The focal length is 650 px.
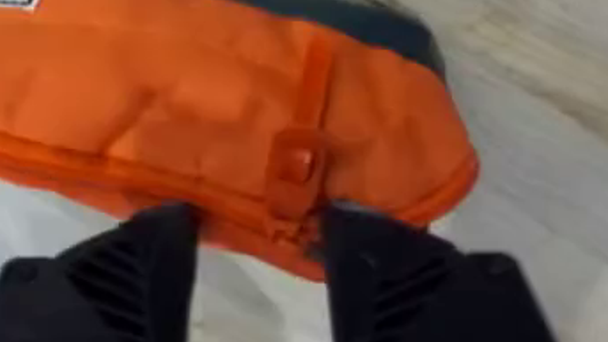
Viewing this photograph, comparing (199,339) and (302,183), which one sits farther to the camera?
(199,339)

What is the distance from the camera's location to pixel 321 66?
212 millimetres

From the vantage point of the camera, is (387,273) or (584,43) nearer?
(387,273)

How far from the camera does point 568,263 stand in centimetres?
30.0

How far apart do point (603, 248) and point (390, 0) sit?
146 mm

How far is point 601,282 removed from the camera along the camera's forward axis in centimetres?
30.3

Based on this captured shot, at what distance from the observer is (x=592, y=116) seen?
0.259 m

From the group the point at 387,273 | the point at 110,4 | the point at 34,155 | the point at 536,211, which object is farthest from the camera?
the point at 536,211

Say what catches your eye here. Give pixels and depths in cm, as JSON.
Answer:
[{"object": "bag", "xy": [139, 61], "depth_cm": 20.3}]

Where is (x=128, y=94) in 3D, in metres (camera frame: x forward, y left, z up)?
(0.198, 0.054, 0.024)

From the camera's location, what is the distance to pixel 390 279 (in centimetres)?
14.8

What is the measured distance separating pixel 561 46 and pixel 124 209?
6.57 inches

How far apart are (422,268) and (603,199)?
0.161m

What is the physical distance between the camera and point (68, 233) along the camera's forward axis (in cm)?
34.1

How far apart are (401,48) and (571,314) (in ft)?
0.547

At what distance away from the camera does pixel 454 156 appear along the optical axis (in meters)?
0.224

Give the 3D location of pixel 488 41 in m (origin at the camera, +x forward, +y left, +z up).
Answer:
(0.249, -0.068, 0.048)

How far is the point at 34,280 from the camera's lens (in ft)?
0.456
